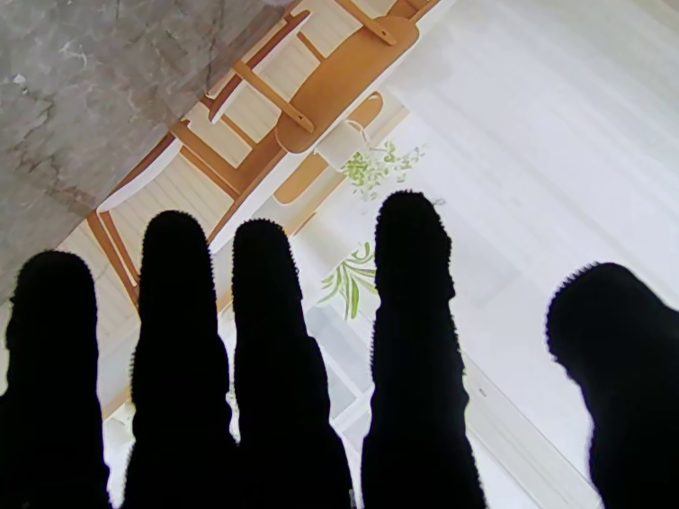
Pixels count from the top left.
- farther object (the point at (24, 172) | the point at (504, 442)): point at (504, 442)
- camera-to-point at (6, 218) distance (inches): 15.2
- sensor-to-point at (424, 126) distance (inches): 18.8
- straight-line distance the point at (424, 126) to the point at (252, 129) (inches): 7.1
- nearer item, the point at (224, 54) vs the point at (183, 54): point at (183, 54)
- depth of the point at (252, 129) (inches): 20.3
